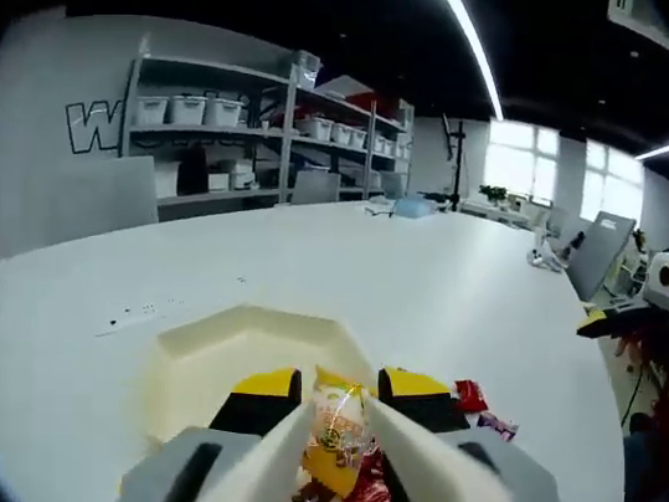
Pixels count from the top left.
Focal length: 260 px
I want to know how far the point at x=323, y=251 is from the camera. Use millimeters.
603

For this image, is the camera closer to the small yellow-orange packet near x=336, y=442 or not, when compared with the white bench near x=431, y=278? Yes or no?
yes

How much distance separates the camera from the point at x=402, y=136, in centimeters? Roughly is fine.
422

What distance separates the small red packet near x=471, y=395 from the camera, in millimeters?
190

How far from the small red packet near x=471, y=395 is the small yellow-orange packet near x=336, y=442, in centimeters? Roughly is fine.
16

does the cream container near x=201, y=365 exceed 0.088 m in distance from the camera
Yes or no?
yes

